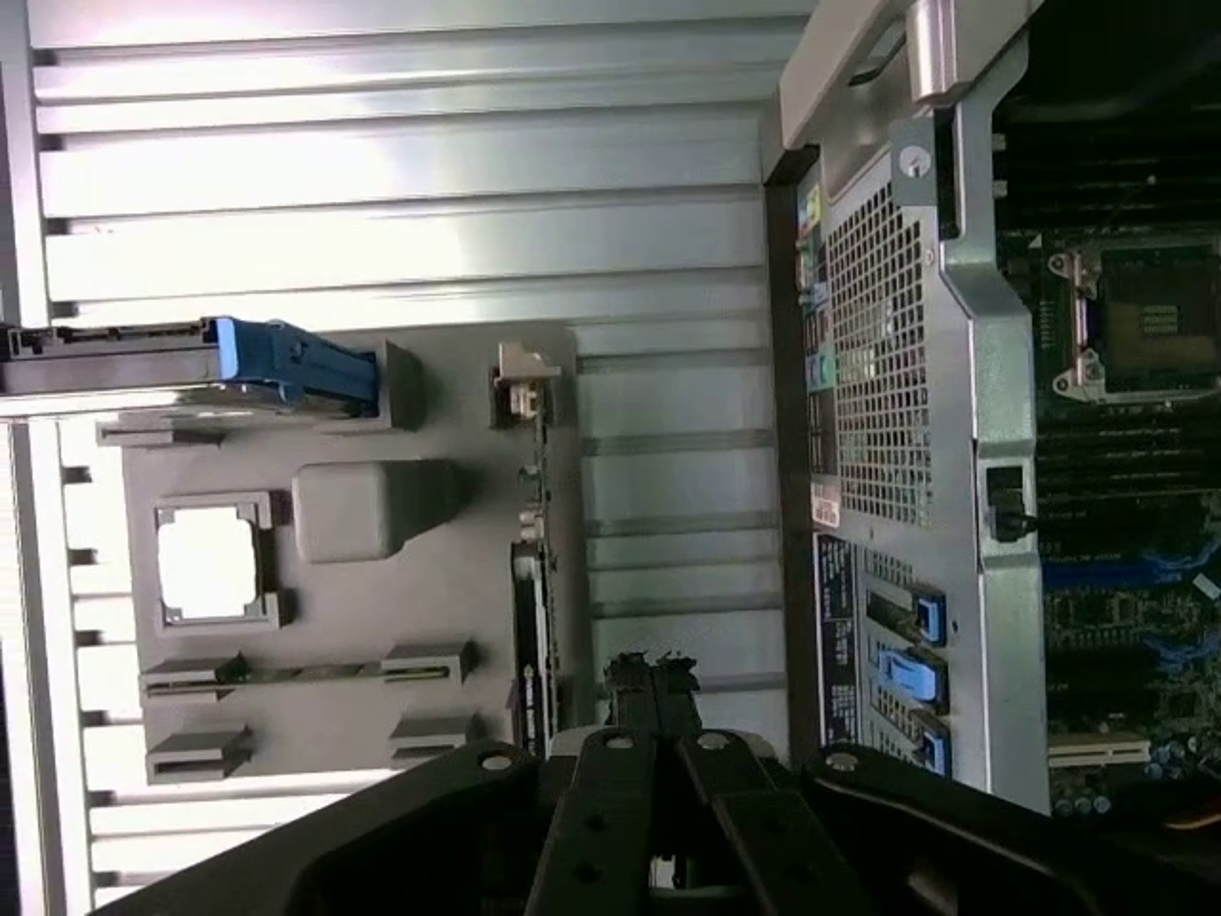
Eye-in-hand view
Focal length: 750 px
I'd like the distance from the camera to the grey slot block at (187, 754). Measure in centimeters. 33.4 centimeters
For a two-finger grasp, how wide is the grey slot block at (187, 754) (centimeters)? 2.3 centimeters
